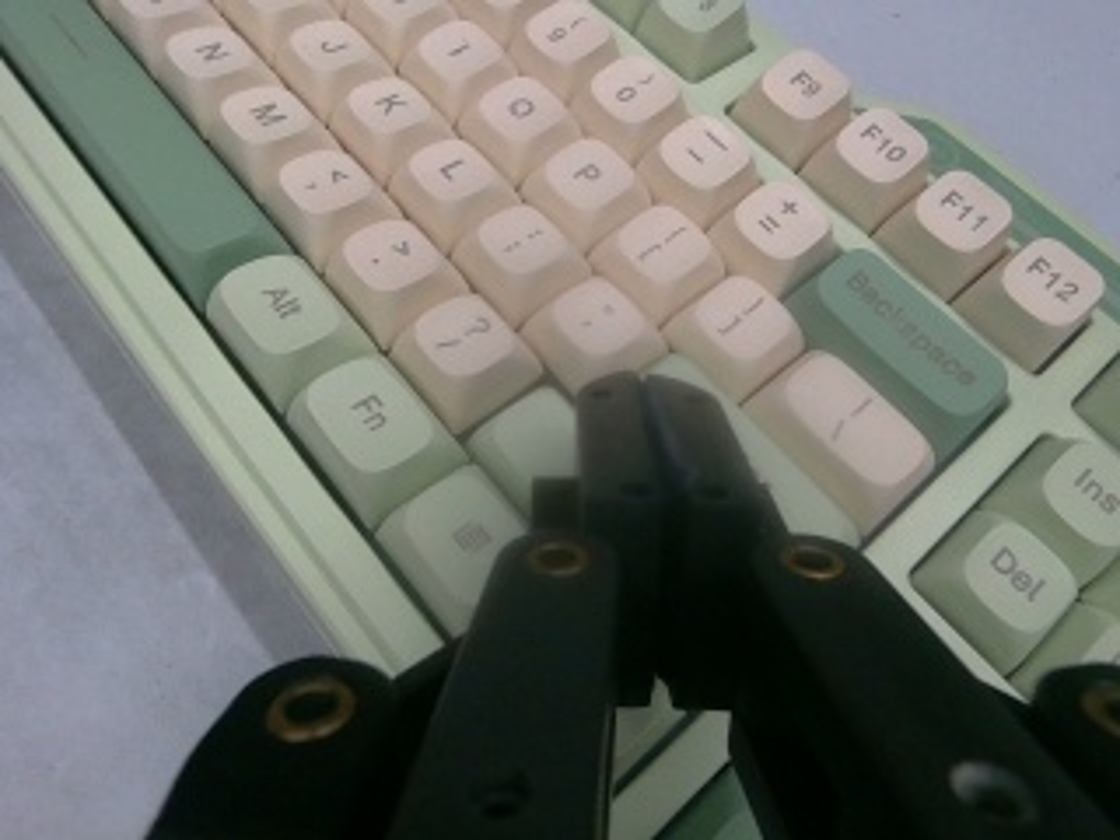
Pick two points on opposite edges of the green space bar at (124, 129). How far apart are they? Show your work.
Physical size ~ 1.7 cm
Endpoints: (86, 160), (163, 99)
Apparent size = sqrt((163 - 86)**2 + (160 - 99)**2) = 98 px
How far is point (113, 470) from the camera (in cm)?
12.7
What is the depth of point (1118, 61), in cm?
23.6
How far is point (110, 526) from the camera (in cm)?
12.3
